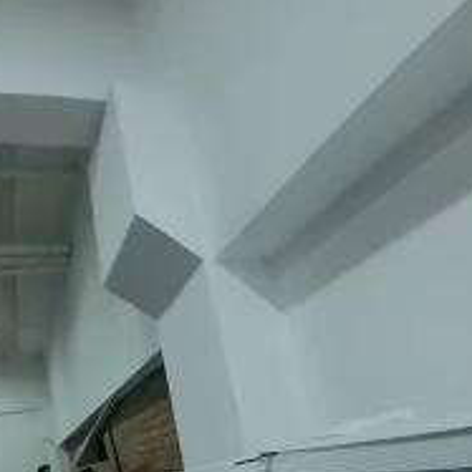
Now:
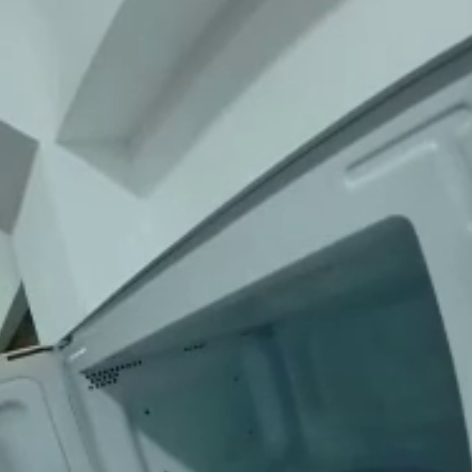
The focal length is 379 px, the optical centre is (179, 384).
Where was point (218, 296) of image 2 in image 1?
[402, 470]
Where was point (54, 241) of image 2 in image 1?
[210, 342]
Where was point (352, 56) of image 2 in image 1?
[470, 243]
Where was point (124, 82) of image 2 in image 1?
[281, 222]
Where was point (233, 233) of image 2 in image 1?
[417, 447]
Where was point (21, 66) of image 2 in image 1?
[186, 189]
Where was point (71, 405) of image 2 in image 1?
out of view
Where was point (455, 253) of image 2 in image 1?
out of view
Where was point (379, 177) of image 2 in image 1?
out of view
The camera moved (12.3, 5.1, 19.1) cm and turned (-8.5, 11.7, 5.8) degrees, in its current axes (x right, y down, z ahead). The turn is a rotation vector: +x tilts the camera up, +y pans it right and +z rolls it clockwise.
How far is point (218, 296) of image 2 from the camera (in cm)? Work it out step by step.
Same point in image 1: (402, 470)
Lens distortion: too large to triangulate
Depth ≈ 16.6 cm
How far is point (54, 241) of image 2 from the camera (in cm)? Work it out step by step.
Same point in image 1: (210, 342)
Lens distortion: too large to triangulate
Depth ≈ 72.8 cm
